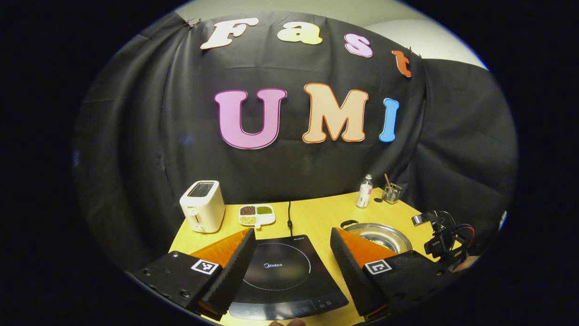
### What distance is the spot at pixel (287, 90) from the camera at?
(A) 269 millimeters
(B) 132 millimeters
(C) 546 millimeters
C

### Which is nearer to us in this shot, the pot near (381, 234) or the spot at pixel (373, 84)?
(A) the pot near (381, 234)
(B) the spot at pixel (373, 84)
A

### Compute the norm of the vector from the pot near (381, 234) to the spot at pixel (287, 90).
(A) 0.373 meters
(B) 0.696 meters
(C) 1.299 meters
B

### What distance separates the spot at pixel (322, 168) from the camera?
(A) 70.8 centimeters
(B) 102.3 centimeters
A

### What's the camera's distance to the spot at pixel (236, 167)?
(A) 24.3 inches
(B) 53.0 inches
A

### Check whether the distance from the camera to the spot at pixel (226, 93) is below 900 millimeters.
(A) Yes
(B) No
A

